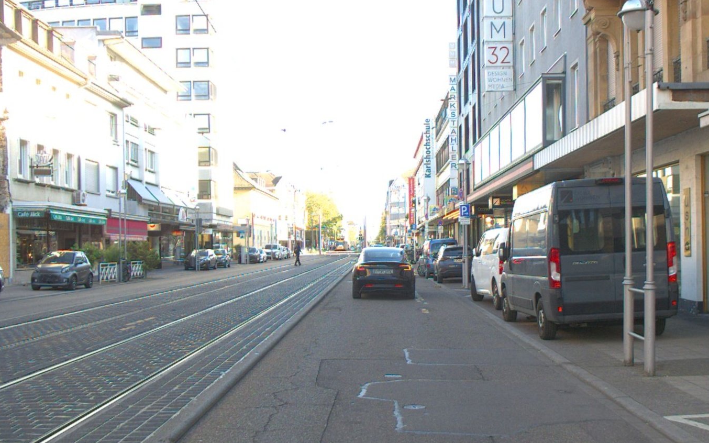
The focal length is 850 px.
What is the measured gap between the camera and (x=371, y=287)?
23624mm

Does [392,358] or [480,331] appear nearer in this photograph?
[392,358]

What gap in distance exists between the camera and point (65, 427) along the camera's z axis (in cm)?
692

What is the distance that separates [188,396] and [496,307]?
13.2 m

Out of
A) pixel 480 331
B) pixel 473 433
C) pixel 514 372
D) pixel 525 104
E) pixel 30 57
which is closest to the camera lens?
pixel 473 433

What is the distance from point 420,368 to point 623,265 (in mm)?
4214

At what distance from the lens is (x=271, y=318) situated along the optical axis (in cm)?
1681

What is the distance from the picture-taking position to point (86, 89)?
49.2 metres

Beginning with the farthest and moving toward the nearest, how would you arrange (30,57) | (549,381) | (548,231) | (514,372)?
(30,57) → (548,231) → (514,372) → (549,381)

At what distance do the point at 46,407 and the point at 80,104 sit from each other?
140ft

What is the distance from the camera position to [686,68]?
57.5 ft

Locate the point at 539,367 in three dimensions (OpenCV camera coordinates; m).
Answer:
(2.37, 1.78, 10.68)

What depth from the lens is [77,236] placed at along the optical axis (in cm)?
4697

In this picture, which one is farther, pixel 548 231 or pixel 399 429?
pixel 548 231

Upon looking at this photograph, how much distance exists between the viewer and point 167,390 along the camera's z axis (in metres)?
8.47

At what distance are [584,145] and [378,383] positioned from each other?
1243 centimetres

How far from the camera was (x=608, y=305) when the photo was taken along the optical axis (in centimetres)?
1292

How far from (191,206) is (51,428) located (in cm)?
6626

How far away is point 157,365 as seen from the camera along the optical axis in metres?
10.4

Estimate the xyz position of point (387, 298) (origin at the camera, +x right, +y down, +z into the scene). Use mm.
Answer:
(946, 2073, 23756)

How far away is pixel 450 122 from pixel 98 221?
30527 millimetres

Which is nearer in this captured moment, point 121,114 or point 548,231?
point 548,231

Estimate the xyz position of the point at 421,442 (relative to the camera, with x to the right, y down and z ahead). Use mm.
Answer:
(532, 1662, 6626)
